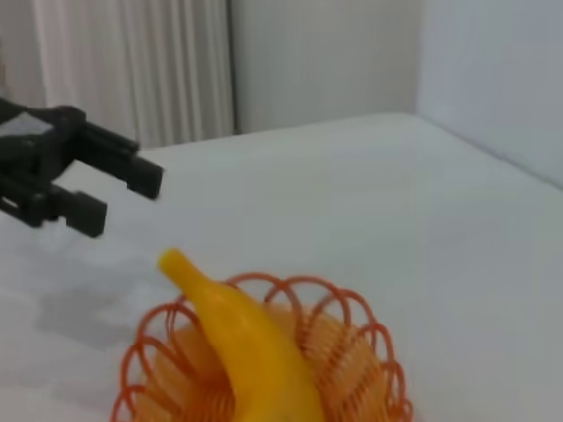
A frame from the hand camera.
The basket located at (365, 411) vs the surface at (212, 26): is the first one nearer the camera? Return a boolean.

True

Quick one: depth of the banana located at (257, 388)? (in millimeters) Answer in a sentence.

In camera coordinates, the banana located at (257, 388) has a depth of 337 mm.

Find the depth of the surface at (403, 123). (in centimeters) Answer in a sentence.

The surface at (403, 123) sits 80.8 cm from the camera.

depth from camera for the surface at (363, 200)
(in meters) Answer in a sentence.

In camera coordinates, the surface at (363, 200) has a depth of 0.639 m.

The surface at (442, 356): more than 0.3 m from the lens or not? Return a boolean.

True

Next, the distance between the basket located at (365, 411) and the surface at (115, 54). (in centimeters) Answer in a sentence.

Taking depth into account, the basket located at (365, 411) and the surface at (115, 54) are 141.2 cm apart.

